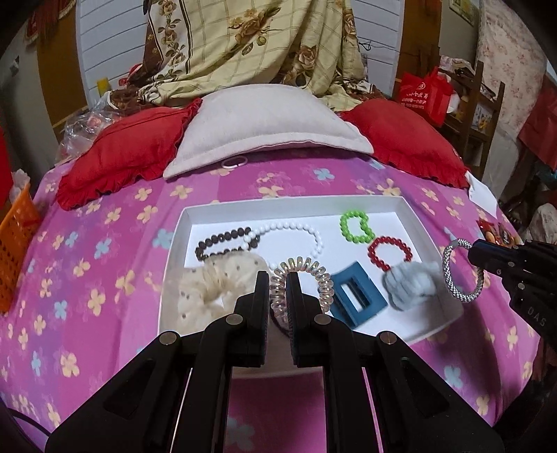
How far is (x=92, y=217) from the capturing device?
1.004ft

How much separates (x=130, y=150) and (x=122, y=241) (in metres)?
0.215

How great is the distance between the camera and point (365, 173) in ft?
1.295

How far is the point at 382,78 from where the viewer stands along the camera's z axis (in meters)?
0.934

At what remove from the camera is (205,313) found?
0.180m

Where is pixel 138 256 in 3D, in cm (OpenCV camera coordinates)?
(-19.1, 3.9, 25.3)

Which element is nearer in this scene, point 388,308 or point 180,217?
point 388,308

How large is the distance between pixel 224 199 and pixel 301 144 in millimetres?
181

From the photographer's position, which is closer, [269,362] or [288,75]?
[269,362]

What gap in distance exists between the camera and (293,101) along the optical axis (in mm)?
392

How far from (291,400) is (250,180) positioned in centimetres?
33.2

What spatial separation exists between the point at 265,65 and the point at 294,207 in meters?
0.645

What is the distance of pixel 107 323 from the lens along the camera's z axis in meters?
0.186

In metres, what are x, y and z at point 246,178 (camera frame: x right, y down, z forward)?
(-0.051, -0.088, 0.373)

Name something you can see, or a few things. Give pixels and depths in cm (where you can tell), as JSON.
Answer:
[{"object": "red bead bracelet", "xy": [389, 254]}, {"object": "orange basket", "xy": [15, 240]}, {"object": "cream scrunchie", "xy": [212, 282], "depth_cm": 20.2}, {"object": "clear spiral hair tie", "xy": [315, 272]}, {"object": "beige pillow", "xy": [268, 125], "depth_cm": 36.6}, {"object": "dark bead bracelet", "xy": [222, 238]}]

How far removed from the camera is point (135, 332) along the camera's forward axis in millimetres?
186

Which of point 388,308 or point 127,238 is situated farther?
point 127,238

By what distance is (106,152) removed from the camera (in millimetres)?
345
